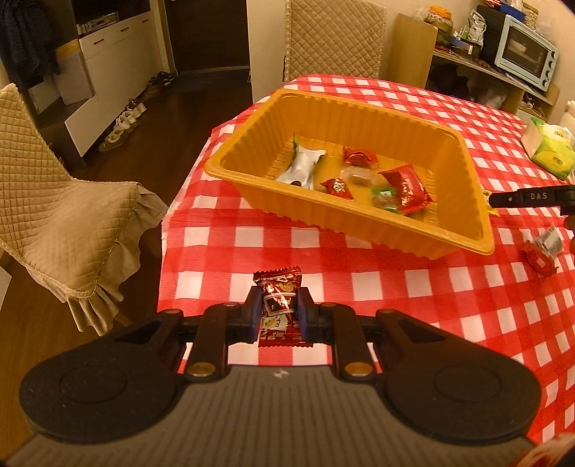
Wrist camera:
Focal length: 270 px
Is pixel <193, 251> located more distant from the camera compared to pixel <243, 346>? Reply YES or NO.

YES

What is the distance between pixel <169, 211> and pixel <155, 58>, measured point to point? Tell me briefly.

Around 287.5 centimeters, point to point.

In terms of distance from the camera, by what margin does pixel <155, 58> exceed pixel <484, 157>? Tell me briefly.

183.4 centimeters, approximately.

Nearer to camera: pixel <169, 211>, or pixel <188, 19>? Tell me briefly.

Pixel <169, 211>, it seems.

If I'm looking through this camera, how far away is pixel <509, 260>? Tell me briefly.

24.0 centimeters.

